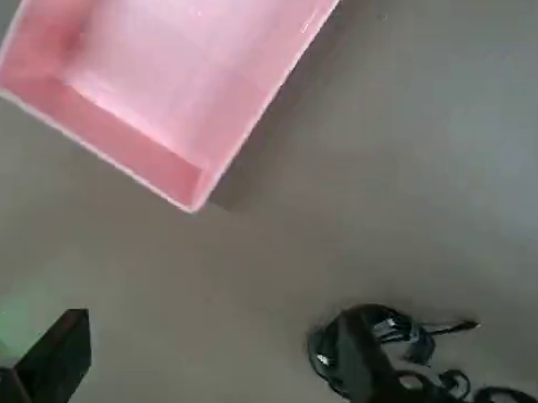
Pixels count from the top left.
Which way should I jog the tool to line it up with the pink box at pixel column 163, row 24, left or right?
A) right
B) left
B
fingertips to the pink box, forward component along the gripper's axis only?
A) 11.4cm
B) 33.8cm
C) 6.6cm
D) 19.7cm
B
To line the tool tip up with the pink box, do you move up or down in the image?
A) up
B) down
A
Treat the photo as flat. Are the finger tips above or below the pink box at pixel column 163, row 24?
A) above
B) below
B
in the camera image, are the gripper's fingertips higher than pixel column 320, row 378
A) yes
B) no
A
